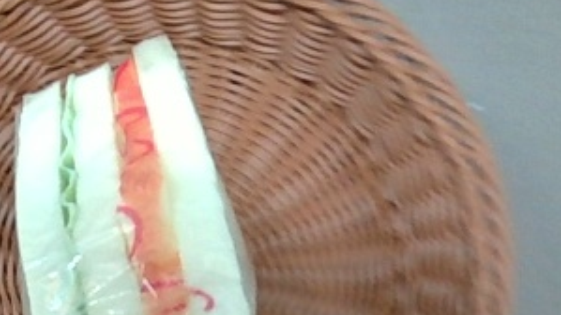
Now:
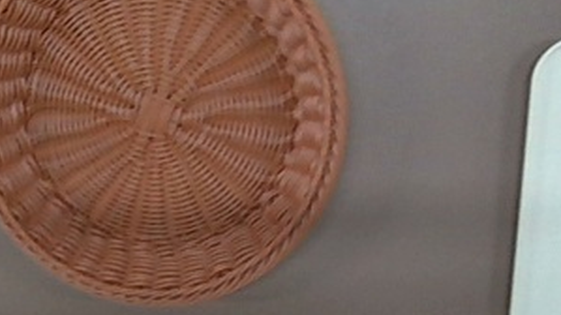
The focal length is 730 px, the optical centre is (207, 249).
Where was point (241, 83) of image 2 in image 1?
[319, 285]
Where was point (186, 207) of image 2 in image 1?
out of view
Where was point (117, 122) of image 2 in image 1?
hidden
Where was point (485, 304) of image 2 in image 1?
out of view
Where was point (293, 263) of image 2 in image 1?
out of view
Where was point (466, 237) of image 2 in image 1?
out of view
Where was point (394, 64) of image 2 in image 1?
out of view
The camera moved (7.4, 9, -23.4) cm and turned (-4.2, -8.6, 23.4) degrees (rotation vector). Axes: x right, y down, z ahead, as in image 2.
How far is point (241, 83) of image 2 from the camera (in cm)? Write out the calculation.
In image 1: (319, 285)
Lens distortion: small
Without the rotation = (319, 285) rotated by (4.2, 8.6, -23.4) degrees = (426, 161)
Shift in x = 426 - 241 = 185 px
Pixels from centre = 426 - 207 = 219 px
Depth = (focal length × move right - pixels from centre × move ahead) / shift = (730 × 7.4 - 219 × (-23.4)) / 185 = (5402 - (-5124.6)) / 185 = 10526.6 / 185 = 56.9 cm
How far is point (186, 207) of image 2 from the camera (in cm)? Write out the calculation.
In image 1: out of view, so can't triangulate
Estimated depth ≈ 60.4 cm
